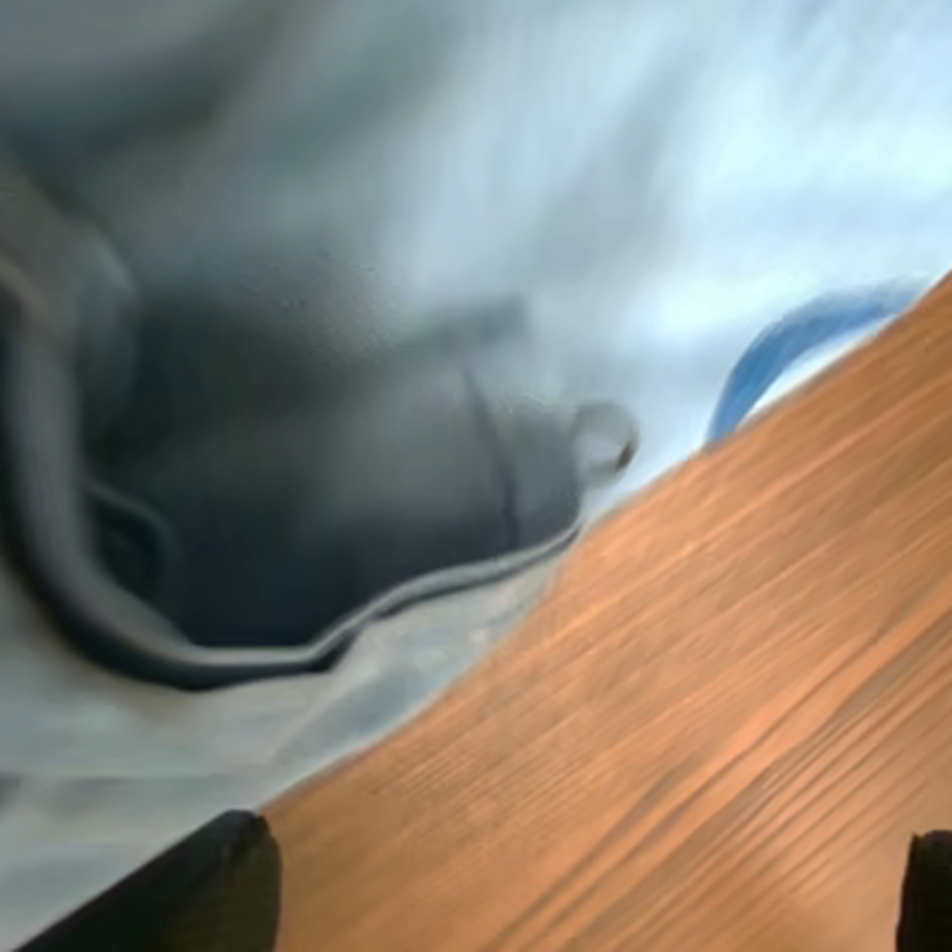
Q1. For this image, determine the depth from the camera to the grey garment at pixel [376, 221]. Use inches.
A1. Somewhere near 5.6 inches.

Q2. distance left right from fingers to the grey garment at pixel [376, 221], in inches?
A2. 1.2 inches left or so.

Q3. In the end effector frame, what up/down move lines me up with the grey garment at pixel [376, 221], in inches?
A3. You need 1.9 inches up.

